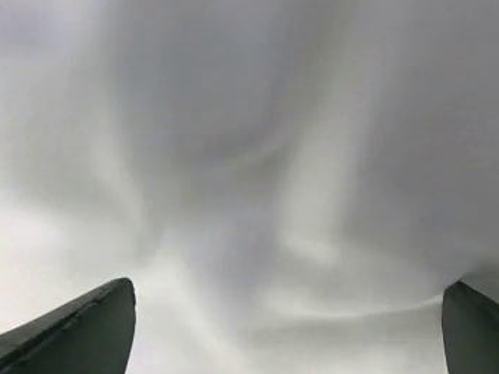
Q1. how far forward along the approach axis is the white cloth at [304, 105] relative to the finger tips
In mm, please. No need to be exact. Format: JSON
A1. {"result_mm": 22}

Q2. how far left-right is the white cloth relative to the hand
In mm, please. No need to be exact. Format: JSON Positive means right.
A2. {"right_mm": 5}

